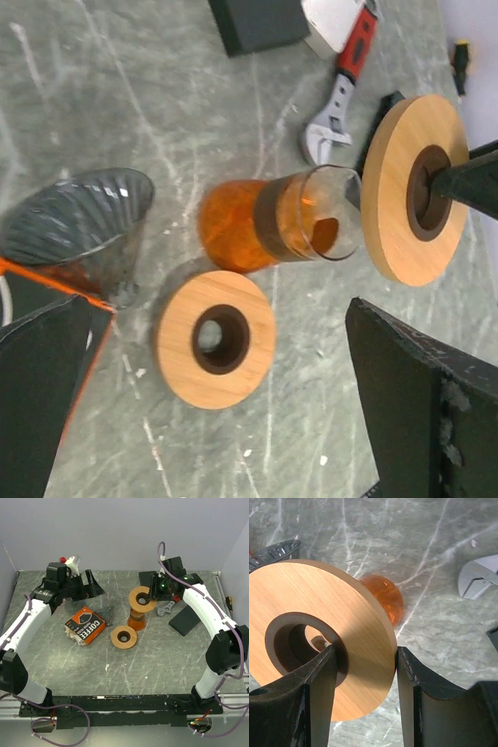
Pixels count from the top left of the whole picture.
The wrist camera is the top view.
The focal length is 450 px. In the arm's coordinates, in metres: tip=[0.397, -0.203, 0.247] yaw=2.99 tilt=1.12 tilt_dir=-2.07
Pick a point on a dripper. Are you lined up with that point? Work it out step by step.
Dripper: pixel (79, 226)
Where the gripper would land, going straight down: (51, 304)
Gap right in the image: about 0.017 m
Gap up in the image: about 0.061 m
Image right, in the arm's axes = (cos(yaw), sin(yaw)) = (cos(2.99), sin(2.99)) = (-0.989, 0.151)
Image up, in the arm's axes = (-sin(yaw), cos(yaw)) = (-0.151, -0.989)
Move = gap right * image right + gap up * image up = 0.017 * (-0.989, 0.151) + 0.061 * (-0.151, -0.989) = (-0.026, -0.058) m
Goal = tip + move = (0.397, -0.203) + (-0.026, -0.058) = (0.371, -0.261) m
Length of the move = sqrt((-0.026)^2 + (-0.058)^2) = 0.064 m
Lined up (within 0.02 m)? 0.064 >= 0.02, so no
